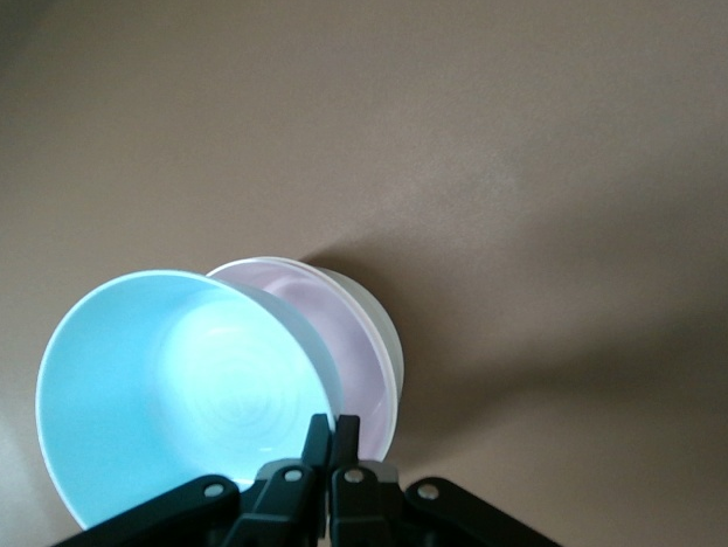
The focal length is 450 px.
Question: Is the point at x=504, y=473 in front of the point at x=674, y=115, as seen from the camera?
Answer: no

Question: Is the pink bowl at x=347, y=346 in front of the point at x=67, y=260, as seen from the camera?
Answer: yes

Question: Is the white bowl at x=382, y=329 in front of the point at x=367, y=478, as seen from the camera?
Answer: no

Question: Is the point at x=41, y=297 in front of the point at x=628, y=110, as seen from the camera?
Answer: no

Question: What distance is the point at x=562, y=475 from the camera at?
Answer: 21.1 cm

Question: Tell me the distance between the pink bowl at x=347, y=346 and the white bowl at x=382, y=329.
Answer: 2.5 cm

